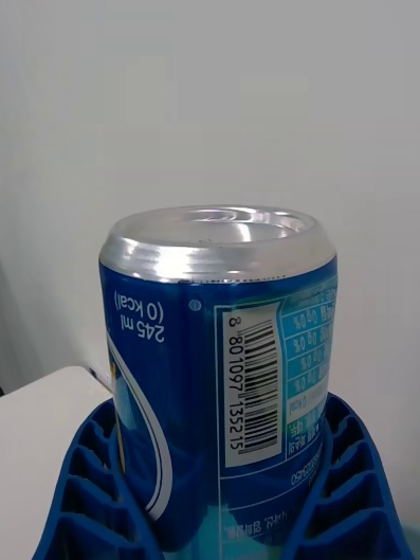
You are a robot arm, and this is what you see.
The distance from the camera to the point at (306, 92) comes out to 28.4 cm.
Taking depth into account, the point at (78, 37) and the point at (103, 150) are 13.8 cm apart.
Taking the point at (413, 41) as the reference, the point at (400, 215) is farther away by 3.9 cm.
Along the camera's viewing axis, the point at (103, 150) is 53.8 cm out.
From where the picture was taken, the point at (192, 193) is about 41.7 cm away.
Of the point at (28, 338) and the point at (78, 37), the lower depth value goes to the point at (78, 37).
